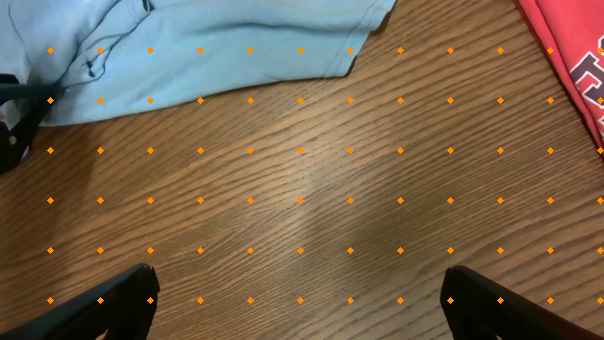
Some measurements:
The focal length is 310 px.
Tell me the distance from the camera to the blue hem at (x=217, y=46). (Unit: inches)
11.0 in
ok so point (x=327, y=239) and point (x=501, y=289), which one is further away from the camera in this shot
point (x=327, y=239)
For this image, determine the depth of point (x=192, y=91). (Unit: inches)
11.2 in
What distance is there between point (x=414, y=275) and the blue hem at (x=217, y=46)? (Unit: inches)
10.3 in
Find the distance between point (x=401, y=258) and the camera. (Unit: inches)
9.8 in
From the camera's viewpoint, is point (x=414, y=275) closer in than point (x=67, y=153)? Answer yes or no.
yes
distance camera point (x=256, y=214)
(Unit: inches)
10.6 in
